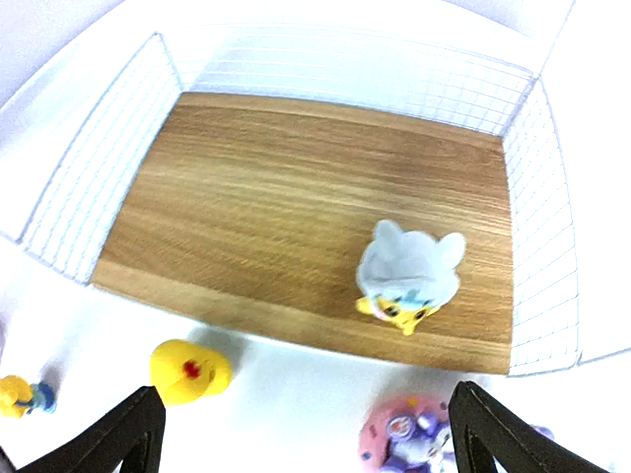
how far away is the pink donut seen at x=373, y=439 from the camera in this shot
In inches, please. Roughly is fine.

6

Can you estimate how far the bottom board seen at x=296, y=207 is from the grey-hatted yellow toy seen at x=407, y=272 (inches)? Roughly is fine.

4

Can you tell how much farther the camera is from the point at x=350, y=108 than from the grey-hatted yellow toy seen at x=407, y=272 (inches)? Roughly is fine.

5

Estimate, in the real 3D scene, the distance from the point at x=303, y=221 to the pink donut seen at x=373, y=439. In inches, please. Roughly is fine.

6

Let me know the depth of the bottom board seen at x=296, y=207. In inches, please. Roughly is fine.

9

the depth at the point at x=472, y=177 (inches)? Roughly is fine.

9

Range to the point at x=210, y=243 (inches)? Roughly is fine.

9

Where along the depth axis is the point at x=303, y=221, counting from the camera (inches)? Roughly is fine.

9

